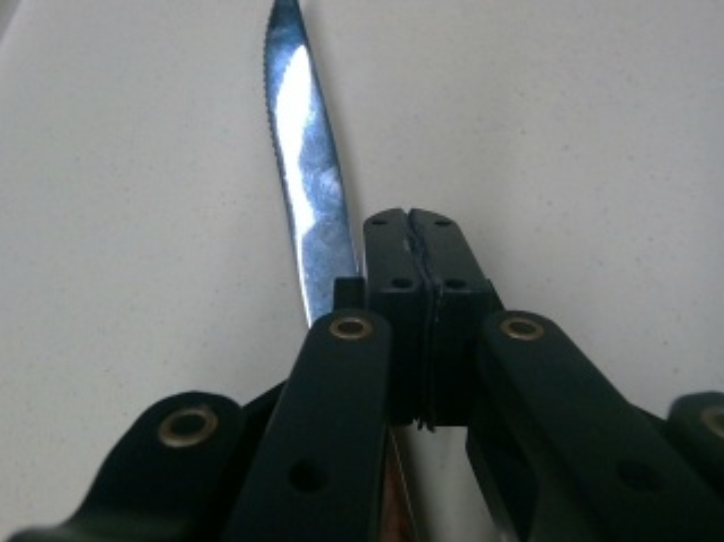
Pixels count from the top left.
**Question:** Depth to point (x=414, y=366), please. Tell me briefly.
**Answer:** Looks like 3.4 inches.

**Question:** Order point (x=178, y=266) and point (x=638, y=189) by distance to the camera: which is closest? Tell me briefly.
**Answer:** Going with point (x=638, y=189).

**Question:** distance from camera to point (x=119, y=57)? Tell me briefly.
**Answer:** Roughly 6.1 inches from the viewpoint.

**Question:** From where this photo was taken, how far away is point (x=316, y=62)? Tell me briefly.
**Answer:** Point (x=316, y=62) sits about 5.3 inches away.

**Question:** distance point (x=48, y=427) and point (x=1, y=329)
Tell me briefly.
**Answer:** About 1.3 inches apart.

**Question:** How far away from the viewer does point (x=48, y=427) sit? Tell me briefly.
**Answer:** Depth: 4.8 inches.

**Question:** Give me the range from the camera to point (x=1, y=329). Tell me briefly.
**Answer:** Somewhere near 5.3 inches.

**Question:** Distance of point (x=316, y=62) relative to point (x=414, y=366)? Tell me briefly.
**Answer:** About 3.6 inches.

